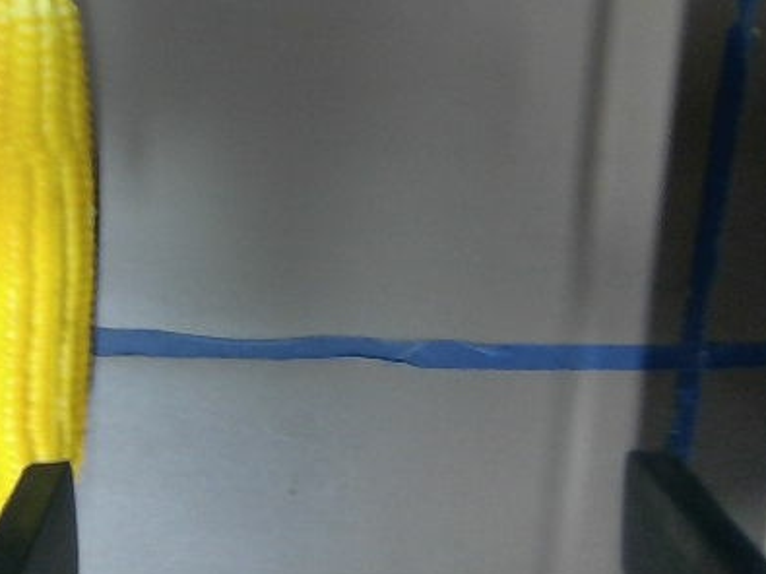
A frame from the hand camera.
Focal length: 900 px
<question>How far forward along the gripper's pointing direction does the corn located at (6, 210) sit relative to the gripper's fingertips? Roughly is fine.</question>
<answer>9 centimetres along the approach axis.</answer>
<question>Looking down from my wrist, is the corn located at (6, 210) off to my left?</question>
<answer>yes</answer>
